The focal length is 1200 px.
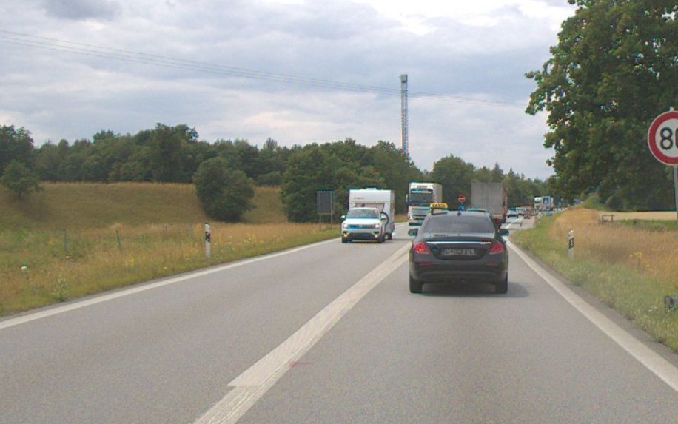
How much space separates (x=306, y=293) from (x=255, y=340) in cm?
784

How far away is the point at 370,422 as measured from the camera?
8.59m

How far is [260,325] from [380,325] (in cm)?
156

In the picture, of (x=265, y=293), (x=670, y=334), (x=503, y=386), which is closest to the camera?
(x=503, y=386)

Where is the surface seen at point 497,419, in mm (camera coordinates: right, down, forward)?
(1149, 1438, 8599)

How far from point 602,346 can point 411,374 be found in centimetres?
331

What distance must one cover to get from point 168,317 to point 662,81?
24556 mm

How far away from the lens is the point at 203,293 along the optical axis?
21991mm

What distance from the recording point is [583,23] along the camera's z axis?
40.9m

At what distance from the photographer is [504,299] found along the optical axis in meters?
20.5

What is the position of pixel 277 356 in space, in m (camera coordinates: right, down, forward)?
(-0.63, 1.43, 12.56)

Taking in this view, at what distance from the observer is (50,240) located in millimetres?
46633

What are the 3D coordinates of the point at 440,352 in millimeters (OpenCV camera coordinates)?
(1080, 1431, 12743)

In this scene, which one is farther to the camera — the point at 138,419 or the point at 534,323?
the point at 534,323

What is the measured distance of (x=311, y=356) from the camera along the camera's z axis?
12.5 meters

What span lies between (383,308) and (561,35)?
25.2 metres

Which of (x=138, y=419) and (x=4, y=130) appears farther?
(x=4, y=130)

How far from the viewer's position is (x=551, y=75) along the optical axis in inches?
1610

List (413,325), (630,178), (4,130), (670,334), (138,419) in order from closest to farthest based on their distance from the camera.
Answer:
(138,419) → (670,334) → (413,325) → (4,130) → (630,178)

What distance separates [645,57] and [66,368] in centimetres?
3034

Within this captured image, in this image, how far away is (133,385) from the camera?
10.5 metres

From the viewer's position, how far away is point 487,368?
452 inches

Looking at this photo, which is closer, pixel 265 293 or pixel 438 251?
pixel 438 251
